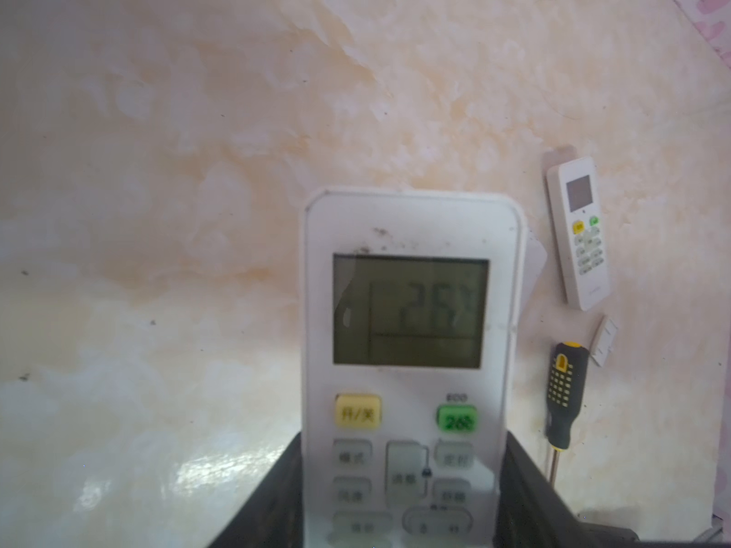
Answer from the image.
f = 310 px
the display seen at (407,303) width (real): 25mm
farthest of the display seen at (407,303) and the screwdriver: the screwdriver
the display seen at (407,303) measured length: 37mm
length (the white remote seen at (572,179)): 130mm
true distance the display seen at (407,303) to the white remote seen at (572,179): 266mm
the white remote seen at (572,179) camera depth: 276mm
